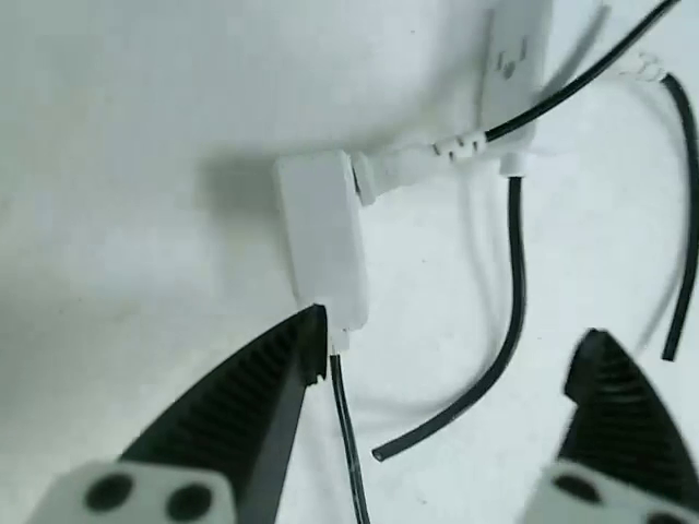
estimated depth of the corded plug near x=403, y=166 ... 16.5 cm
estimated depth of the spot at pixel x=211, y=447 ... 8.5 cm
camera range to the white socket block near x=322, y=247 ... 16.0 cm
extra camera distance the spot at pixel x=538, y=325 compared to the spot at pixel x=174, y=311 ... 3.9 cm
the spot at pixel x=204, y=209 depth (from camera) ... 14.9 cm
the spot at pixel x=158, y=126 depth from viewpoint ... 14.2 cm
the spot at pixel x=300, y=43 depth (from camera) ... 15.1 cm
